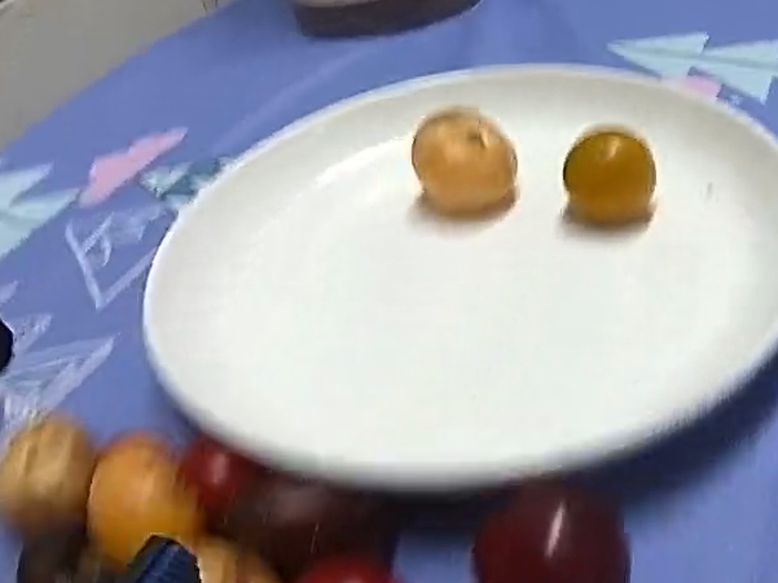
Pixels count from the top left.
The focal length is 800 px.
Trimming the image upward from its lower edge, which of the dark red plum or the pale orange fruit at column 466, row 160 is the last to be trimmed off? Answer: The pale orange fruit
Pulled directly away from the camera, would the pale orange fruit at column 466, row 160 lead the way ahead of the dark red plum? Answer: Yes
Which side of the frame, left or right, holds the dark red plum? Answer: Right
If a second camera were placed far out along the first camera's view direction, facing back at it, which object would it see as more distant, the dark red plum or the smaller dark yellow fruit at column 609, row 176? Answer: The dark red plum
If y counts upward from the bottom of the image, does max(y of the dark red plum, y of the smaller dark yellow fruit at column 609, row 176) equal the y of the dark red plum? Answer: No
Which border of the frame, right or left, lies furthest from the dark red plum? Answer: Left
